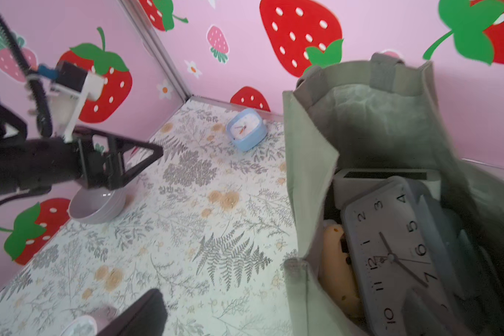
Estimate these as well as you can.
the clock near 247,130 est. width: 9.2 centimetres
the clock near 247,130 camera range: 61.4 centimetres
